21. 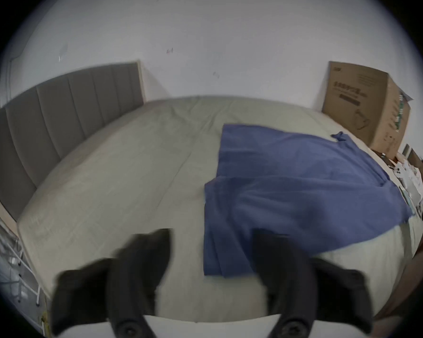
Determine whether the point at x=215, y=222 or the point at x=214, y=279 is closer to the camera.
The point at x=214, y=279.
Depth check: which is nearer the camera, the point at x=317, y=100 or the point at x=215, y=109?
The point at x=215, y=109.
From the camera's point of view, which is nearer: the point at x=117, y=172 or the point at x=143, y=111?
The point at x=117, y=172.
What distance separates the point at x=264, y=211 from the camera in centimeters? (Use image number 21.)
16.2 cm.
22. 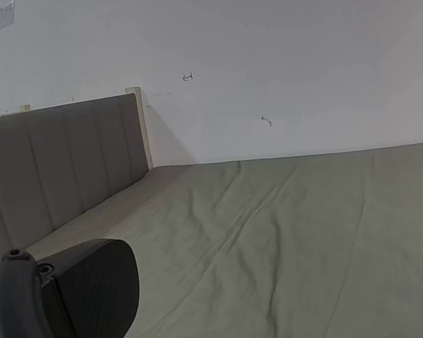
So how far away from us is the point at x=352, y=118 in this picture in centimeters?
110.7 cm.
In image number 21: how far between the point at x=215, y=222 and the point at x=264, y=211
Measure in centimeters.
6.4 cm.
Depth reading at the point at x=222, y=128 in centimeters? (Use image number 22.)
130.9 cm.
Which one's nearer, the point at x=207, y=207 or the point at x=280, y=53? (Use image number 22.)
The point at x=207, y=207.
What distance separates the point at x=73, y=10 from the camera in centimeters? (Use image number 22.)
139.2 cm.
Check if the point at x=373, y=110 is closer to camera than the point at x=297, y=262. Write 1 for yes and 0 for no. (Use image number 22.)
0
